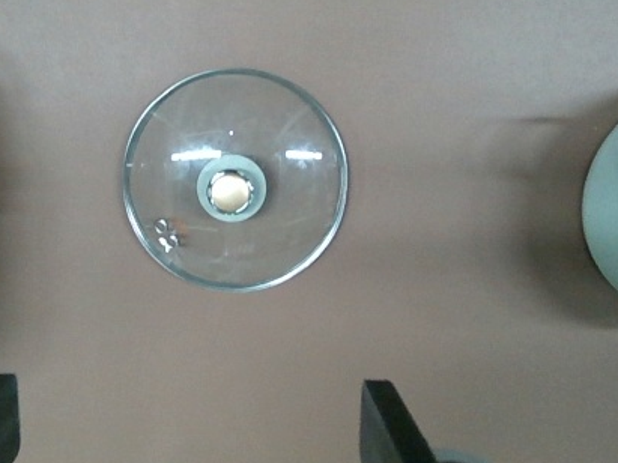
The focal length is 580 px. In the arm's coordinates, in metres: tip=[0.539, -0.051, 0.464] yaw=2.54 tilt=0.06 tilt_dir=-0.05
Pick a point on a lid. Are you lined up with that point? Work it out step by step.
Lid: at (236, 181)
Going straight down, the gripper lands at: (239, 205)
Offset right in the image ~ -0.002 m
Offset up in the image ~ 0.023 m
Image right, in the arm's axes = (cos(yaw), sin(yaw)) = (cos(2.54), sin(2.54)) = (-0.824, 0.566)
Image up, in the arm's axes = (-sin(yaw), cos(yaw)) = (-0.566, -0.824)
Move = offset right * image right + offset up * image up = -0.002 * (-0.824, 0.566) + 0.023 * (-0.566, -0.824) = (-0.011, -0.020) m
Target = tip + move = (0.539, -0.051) + (-0.011, -0.020) = (0.528, -0.071) m
Distance to move = sqrt((-0.011)**2 + (-0.020)**2) = 0.023 m
Lined up (within 0.02 m)? 0.023 >= 0.02, so no
